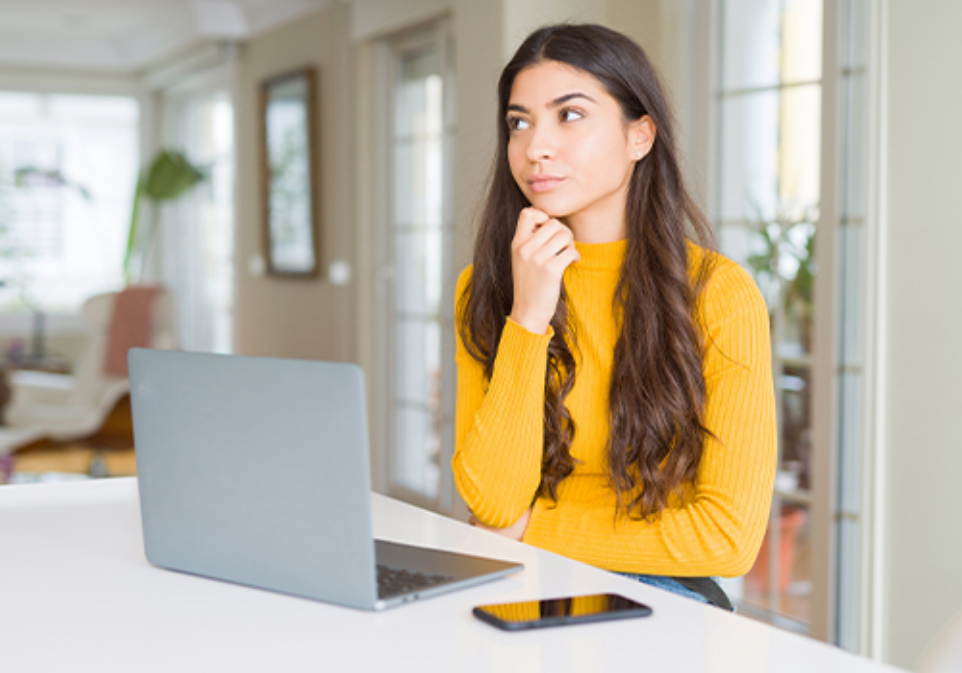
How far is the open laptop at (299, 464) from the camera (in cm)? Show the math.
Edge pixels: (143, 538), (520, 565)
Actual span across the view: about 33.2 cm
Span in pixels = sqrt((520 - 143)^2 + (565 - 538)^2) = 378 px
Focal length: about 1080 px
Distance = focal length * actual span / span in pixels = 1080 * 33.2 / 378 = 94.9 cm
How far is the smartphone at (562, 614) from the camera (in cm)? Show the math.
Edge pixels: (480, 620), (643, 604)
Actual span across the view: about 13.1 cm
Span in pixels = sqrt((643 - 480)^2 + (620 - 604)^2) = 164 px
Distance = focal length * actual span / span in pixels = 1080 * 13.1 / 164 = 86.3 cm
